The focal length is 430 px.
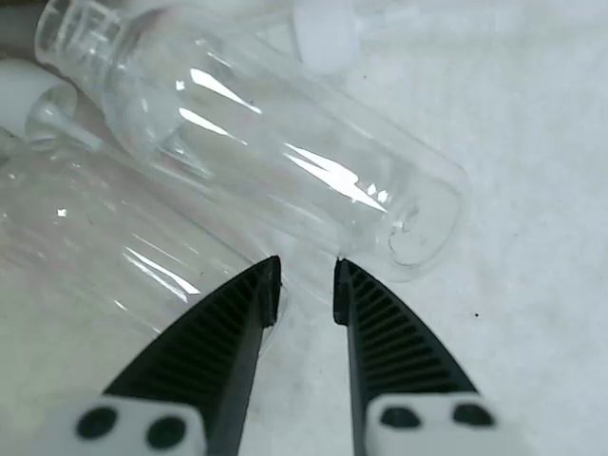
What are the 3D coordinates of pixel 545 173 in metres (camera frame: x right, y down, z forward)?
(0.085, -0.020, 0.157)

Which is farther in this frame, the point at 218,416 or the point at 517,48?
the point at 517,48

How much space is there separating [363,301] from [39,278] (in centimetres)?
13.4

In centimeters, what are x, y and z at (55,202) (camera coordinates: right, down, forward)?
(-9.8, -1.0, 16.4)

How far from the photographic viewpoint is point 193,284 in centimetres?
17.1

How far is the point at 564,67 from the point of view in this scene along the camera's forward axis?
0.148m

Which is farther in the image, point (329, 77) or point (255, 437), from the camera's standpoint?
point (255, 437)

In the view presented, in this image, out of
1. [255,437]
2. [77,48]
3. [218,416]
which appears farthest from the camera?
[255,437]

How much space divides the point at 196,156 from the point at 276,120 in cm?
3.3

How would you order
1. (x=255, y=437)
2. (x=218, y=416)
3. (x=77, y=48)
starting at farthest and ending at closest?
1. (x=255, y=437)
2. (x=77, y=48)
3. (x=218, y=416)

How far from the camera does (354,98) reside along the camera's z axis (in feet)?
0.497

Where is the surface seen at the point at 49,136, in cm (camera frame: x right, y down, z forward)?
(-9.3, -3.3, 15.2)

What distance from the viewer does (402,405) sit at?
75mm

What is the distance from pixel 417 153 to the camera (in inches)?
6.14

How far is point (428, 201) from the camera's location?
0.526ft

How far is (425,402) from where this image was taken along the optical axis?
7.6 cm

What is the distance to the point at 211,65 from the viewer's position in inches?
5.85

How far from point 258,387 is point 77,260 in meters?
0.089

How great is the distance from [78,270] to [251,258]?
69 millimetres

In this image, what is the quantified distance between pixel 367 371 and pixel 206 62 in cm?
11.5

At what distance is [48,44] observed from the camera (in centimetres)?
14.0

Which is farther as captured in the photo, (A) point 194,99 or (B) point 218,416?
(A) point 194,99

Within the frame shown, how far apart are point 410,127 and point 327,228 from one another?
0.048 meters
